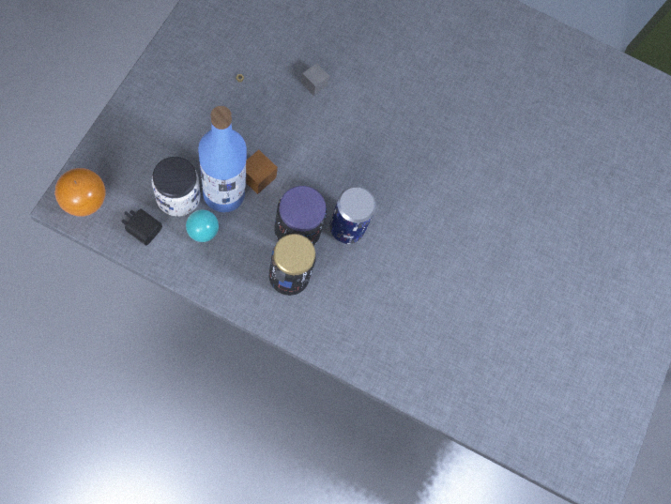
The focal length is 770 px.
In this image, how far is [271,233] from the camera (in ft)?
4.562

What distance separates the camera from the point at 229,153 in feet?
3.914

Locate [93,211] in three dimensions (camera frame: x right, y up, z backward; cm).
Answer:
(-41.9, 7.0, -132.6)

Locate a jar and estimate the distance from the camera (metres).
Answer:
(300,213), 1.283 metres

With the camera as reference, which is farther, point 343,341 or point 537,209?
point 537,209

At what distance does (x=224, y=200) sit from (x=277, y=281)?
172mm

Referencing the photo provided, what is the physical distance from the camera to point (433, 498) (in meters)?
2.039

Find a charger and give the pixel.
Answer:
[142, 226]

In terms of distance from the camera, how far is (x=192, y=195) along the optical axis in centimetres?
131.9

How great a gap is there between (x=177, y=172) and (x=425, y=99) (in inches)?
20.42

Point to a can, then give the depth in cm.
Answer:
[352,214], 128.9 cm

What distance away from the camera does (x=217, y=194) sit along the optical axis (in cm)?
131.4

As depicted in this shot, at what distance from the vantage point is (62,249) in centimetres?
212.0

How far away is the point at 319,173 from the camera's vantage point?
1438 millimetres

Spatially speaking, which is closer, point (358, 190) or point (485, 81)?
point (358, 190)

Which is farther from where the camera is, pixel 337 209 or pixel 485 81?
pixel 485 81

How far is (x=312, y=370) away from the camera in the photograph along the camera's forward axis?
6.901ft

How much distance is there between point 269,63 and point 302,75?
0.080 meters

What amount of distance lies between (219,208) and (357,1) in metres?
0.535

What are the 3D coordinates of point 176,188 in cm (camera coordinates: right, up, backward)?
(-26.7, 10.8, -129.3)
